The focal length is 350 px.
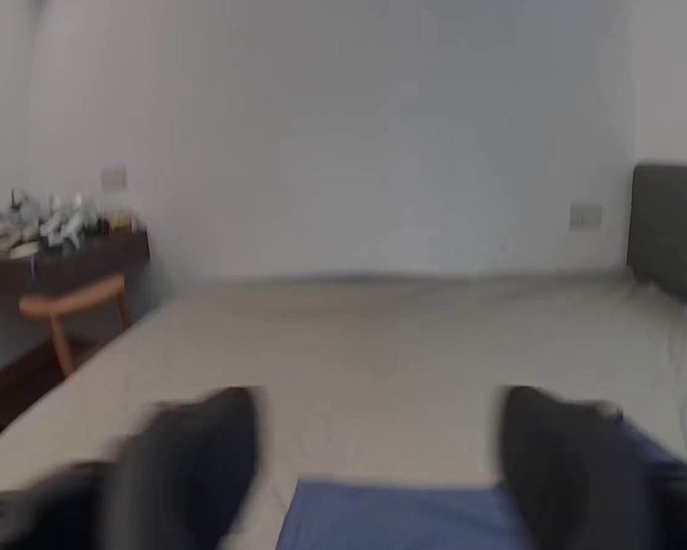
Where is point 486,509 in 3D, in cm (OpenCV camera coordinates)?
(20.0, 35.8, 42.0)

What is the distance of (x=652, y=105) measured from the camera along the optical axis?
0.98m

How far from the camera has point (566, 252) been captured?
1340 mm

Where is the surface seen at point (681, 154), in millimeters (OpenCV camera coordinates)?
(1323, -438, 874)

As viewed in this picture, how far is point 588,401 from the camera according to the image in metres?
0.59

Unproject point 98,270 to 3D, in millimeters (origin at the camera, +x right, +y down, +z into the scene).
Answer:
(-990, 6, 1203)

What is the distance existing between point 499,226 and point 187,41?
5.248 feet

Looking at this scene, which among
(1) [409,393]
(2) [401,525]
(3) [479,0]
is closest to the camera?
(2) [401,525]

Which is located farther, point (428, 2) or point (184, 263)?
point (184, 263)

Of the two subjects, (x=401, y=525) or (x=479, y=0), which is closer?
(x=401, y=525)

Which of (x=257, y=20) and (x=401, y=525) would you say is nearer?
(x=401, y=525)

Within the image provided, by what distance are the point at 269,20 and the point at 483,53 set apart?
0.90 metres

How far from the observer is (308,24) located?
117.0 cm

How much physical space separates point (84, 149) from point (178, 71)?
2.246 ft

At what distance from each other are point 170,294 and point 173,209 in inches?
16.27

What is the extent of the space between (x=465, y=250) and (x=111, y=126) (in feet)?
5.77

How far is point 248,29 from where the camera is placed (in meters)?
1.19

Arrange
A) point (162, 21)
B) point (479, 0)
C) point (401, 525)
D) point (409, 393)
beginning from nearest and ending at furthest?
point (401, 525) → point (409, 393) → point (479, 0) → point (162, 21)

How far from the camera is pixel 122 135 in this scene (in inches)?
54.44

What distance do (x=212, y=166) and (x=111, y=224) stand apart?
0.55 metres

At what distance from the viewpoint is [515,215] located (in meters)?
1.32

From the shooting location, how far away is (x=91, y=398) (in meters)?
0.69

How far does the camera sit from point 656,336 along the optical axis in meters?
0.75
